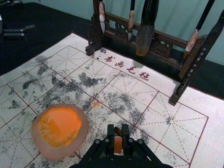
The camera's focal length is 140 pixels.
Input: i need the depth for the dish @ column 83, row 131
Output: 23.7 cm
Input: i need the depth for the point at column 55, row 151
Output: 21.7 cm
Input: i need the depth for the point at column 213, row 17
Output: 30.0 cm
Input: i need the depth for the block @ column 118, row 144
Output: 14.4 cm
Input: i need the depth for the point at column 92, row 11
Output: 49.5 cm
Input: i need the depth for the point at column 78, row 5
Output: 51.8 cm
